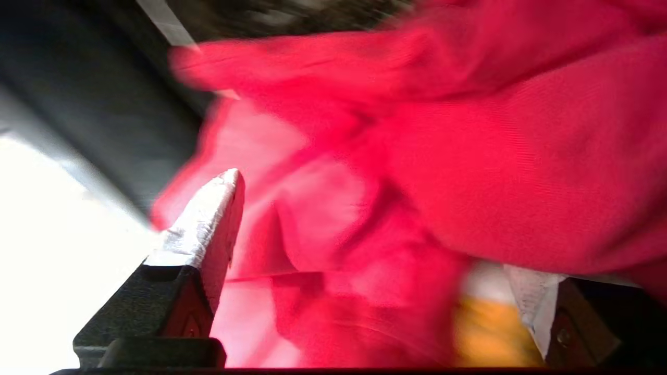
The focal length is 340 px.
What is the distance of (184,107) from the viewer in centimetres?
22.2

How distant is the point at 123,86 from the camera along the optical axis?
0.206 m

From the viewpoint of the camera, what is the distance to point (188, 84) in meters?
0.222

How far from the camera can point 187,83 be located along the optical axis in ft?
0.729

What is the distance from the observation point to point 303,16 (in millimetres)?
221

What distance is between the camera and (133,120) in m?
0.209
